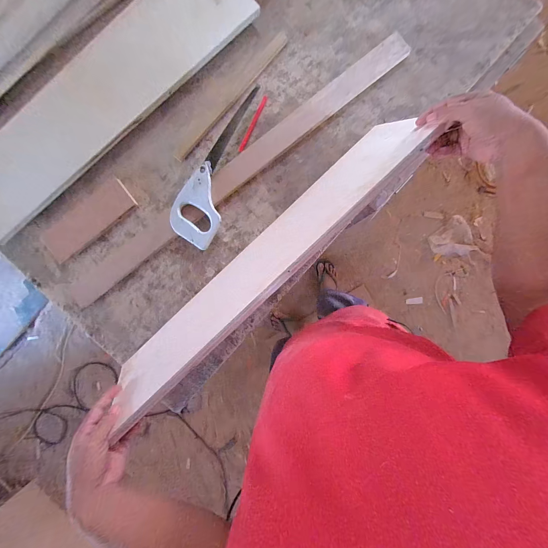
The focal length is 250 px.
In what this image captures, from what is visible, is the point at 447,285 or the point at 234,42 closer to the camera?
the point at 234,42

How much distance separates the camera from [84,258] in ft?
1.879

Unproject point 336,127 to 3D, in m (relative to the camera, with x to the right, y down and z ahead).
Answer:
(0.138, -0.324, 0.559)

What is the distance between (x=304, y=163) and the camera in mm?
557

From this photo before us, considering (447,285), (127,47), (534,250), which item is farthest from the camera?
(447,285)

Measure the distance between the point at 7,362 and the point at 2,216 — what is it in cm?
146.3

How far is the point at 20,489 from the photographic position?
154.5 cm

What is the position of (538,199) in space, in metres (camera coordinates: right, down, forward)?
(0.330, -0.092, 0.315)

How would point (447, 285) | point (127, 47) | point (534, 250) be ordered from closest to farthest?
point (534, 250) → point (127, 47) → point (447, 285)

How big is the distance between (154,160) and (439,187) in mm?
1445

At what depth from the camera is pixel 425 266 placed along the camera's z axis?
137.3cm

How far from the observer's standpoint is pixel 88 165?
56.2 cm

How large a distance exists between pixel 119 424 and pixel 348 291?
3.813 feet

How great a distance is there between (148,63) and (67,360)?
158.4cm

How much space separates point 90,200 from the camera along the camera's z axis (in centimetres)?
56.3

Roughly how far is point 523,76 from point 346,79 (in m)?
1.722

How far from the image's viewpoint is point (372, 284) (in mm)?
1387

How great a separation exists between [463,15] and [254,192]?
1.983 feet

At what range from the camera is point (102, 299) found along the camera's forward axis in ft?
1.884

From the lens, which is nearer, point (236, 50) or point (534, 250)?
point (534, 250)

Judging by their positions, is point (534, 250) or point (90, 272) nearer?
point (534, 250)

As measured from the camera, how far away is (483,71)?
559mm

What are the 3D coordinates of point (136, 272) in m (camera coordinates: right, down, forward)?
(-0.313, -0.004, 0.574)
